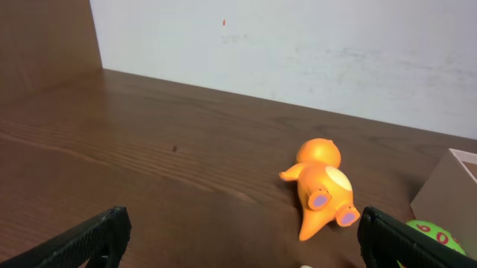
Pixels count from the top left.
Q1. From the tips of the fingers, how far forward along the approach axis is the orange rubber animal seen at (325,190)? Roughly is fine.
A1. It's 6 in.

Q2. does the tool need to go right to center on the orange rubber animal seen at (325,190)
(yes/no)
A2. Yes.

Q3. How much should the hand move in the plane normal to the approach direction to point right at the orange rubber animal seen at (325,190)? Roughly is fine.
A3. Go 4 in right and 4 in down.

